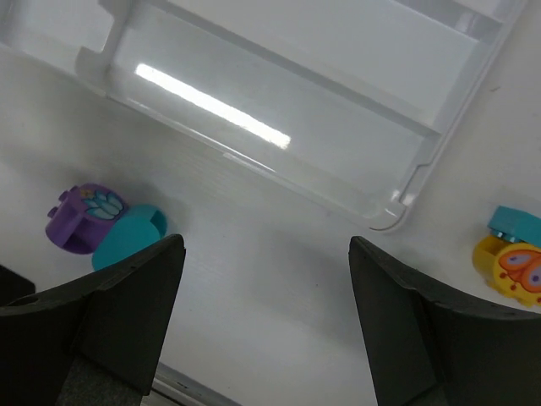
* **width (the purple lego):** 4.3 cm
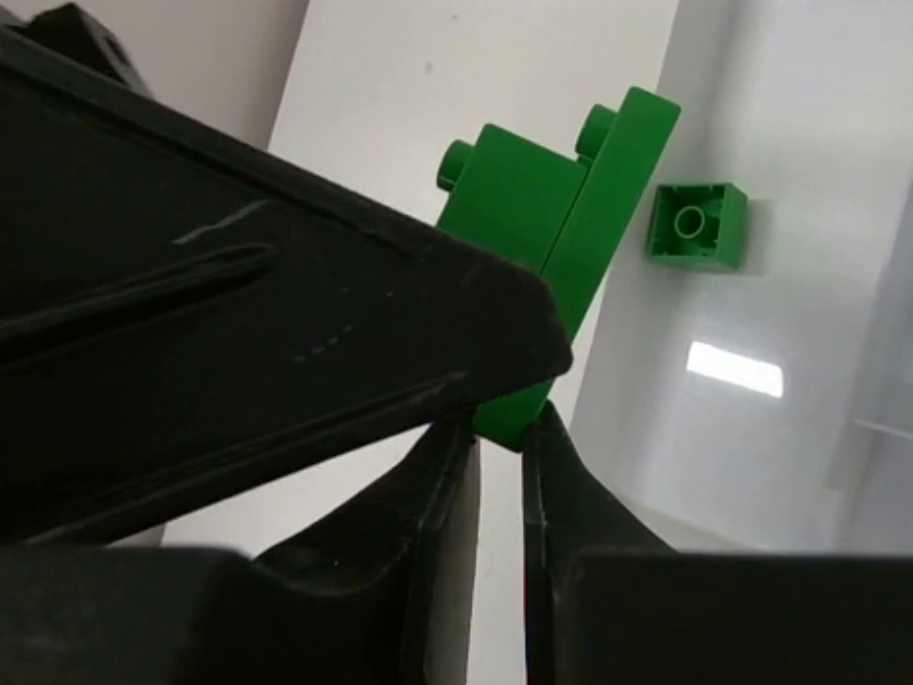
* **width (the green lego at (697,217)):** 3.9 cm
